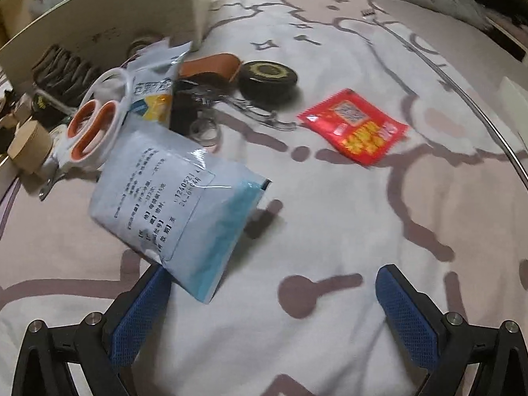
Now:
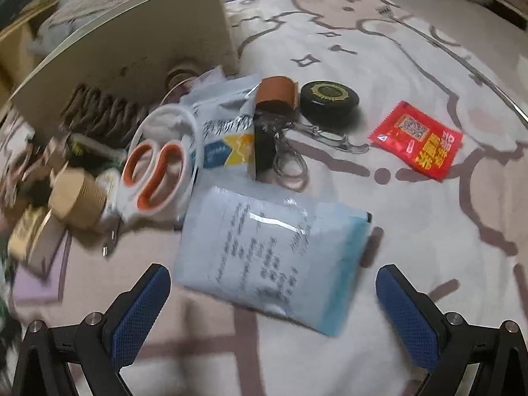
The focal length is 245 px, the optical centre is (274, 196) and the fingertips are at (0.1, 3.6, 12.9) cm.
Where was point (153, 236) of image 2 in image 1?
[79, 184]
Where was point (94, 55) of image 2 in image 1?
[73, 20]
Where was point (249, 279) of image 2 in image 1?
[135, 219]
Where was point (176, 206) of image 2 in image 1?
[99, 157]
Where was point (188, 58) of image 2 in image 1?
[152, 31]
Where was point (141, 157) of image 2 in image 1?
[87, 114]
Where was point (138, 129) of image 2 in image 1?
[89, 89]
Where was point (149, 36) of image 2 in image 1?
[121, 7]
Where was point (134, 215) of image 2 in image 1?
[68, 163]
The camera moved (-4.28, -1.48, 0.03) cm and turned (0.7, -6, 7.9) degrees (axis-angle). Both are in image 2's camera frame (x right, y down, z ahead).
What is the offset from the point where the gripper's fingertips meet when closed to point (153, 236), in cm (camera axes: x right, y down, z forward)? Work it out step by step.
Match in image 1: (79, 184)
Lens distortion: too large to triangulate
Depth by eye ≈ 14.3 cm
Right of the camera ≈ -7.9 cm
Down from the camera ≈ 2.6 cm
Offset = (right, down, depth) - fingertips = (-7.9, 2.6, 14.3) - (0.1, 3.6, 12.9) = (-8.0, -1.0, 1.4) cm
Between the fingers? no
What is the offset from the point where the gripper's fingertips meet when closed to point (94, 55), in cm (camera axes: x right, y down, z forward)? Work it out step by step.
Match in image 1: (73, 20)
Lens distortion: too large to triangulate
Depth by eye ≈ 16.4 cm
Right of the camera ≈ -18.1 cm
Down from the camera ≈ -14.1 cm
Offset = (right, down, depth) - fingertips = (-18.1, -14.1, 16.4) - (0.1, 3.6, 12.9) = (-18.2, -17.7, 3.5) cm
Between the fingers? no
